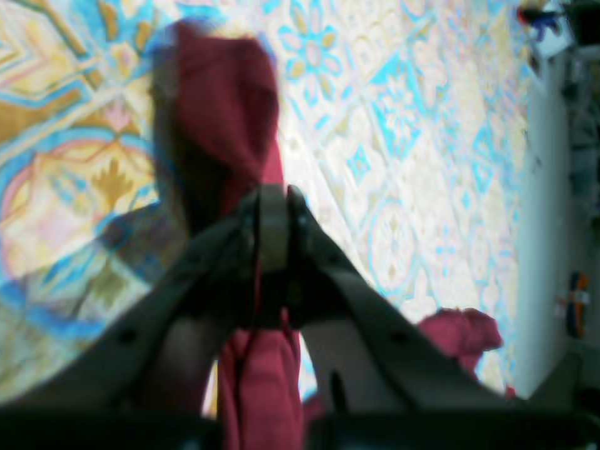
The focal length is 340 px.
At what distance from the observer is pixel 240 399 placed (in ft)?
0.55

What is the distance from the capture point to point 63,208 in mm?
120

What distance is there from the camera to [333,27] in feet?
0.78

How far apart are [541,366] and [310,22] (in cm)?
93.2

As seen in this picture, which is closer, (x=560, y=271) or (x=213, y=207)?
(x=213, y=207)

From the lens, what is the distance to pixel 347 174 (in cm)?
25.6

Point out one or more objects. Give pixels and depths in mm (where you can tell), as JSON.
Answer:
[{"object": "t-shirt", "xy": [224, 119]}, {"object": "patterned table", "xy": [429, 155], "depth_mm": 360}]

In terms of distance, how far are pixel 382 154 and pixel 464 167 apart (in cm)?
19.9

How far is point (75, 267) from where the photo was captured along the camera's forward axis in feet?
0.41

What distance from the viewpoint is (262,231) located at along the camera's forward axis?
0.10 m

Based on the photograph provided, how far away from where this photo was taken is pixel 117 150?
0.441 feet

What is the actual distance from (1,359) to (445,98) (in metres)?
0.43

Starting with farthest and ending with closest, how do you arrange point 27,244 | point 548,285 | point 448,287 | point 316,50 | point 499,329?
point 548,285 > point 499,329 > point 448,287 > point 316,50 > point 27,244

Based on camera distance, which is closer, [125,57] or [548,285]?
[125,57]

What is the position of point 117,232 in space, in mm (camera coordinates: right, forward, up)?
(-76, 134, -3)

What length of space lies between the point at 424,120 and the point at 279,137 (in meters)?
0.21

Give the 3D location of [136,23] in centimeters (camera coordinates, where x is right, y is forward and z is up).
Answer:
(-6.9, 13.9, 8.6)

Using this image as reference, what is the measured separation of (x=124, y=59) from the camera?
5.34 inches
